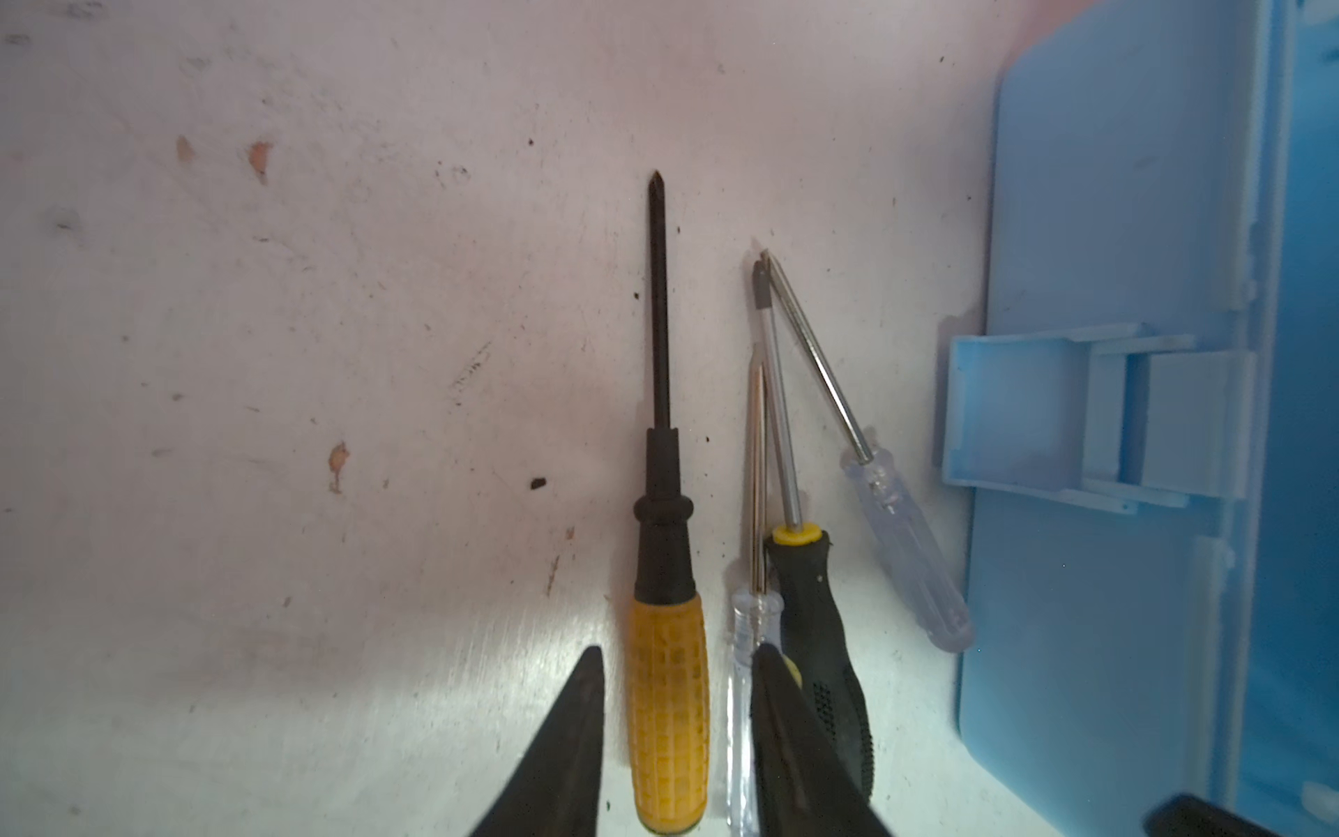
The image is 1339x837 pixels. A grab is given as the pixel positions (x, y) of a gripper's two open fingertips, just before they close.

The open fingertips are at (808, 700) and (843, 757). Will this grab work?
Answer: No

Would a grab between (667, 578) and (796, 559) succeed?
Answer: No

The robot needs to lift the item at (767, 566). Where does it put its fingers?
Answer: [[718, 686], [852, 608]]

